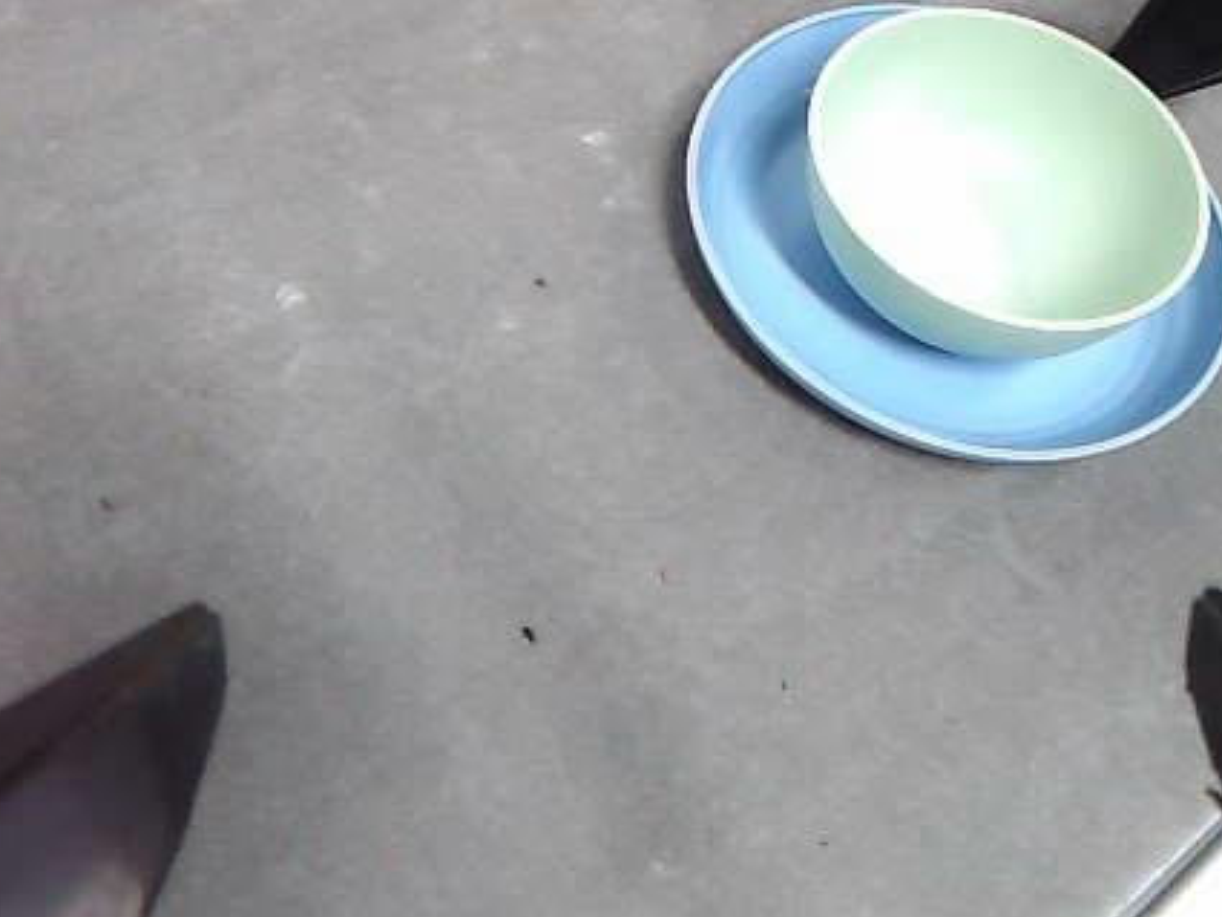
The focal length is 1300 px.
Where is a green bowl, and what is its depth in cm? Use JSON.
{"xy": [1007, 188], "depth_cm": 49.3}
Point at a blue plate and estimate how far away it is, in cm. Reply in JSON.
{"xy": [1102, 398], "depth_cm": 44.4}
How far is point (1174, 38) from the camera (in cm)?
50.2
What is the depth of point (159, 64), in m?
0.462
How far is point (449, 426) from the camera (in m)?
0.404
